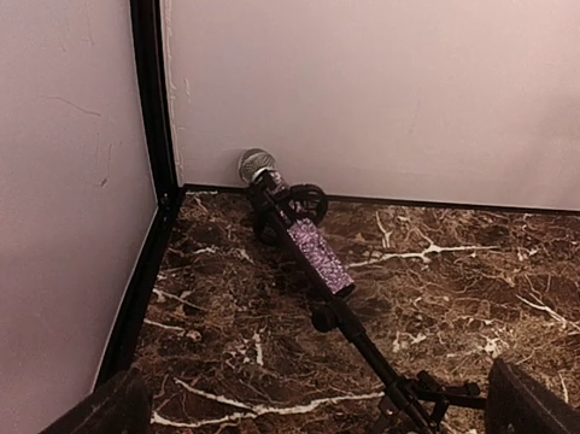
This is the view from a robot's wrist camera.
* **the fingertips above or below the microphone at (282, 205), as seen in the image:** below
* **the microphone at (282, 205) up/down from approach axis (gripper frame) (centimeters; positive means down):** 14.0
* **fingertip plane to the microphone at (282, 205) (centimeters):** 36.8
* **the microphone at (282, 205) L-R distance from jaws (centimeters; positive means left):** 3.4
